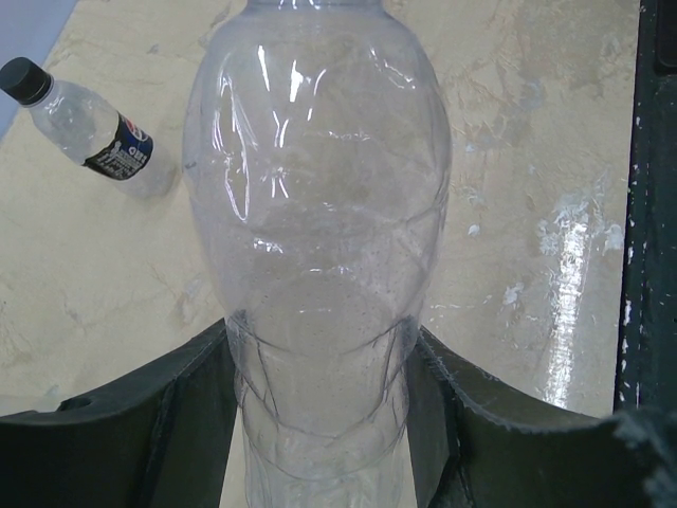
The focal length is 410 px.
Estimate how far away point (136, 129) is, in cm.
37.6
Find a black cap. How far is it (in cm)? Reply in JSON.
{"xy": [24, 82], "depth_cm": 29.2}
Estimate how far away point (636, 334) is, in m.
0.276
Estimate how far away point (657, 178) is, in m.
0.306
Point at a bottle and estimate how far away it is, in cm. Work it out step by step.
Position in the image: (74, 116)
Opposite edges: (64, 154), (107, 101)
Apparent span = sqrt((107 - 64)^2 + (154 - 101)^2) = 68 px
Actual span ≈ 5.7 cm
Distance from the camera = focal length * actual span / apparent span = 410 * 5.7 / 68 = 34.4 cm
